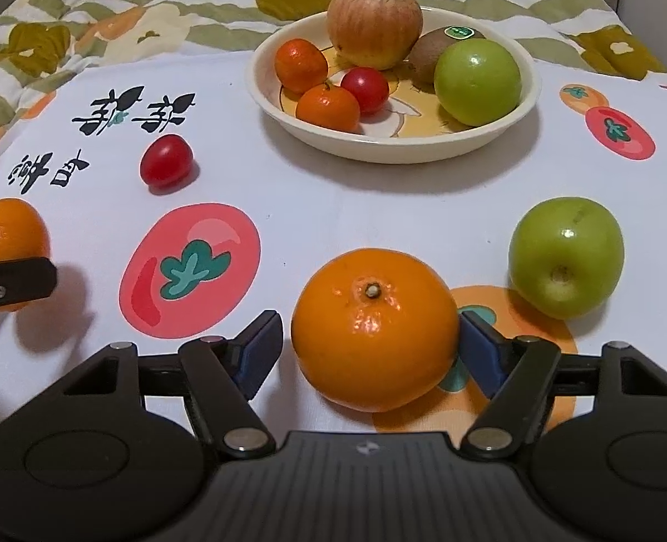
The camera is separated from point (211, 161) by 250 mm.
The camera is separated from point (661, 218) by 194 mm.
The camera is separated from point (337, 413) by 159 mm.
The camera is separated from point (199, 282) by 200 mm.
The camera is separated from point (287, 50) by 250 mm.
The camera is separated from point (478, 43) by 210 mm.
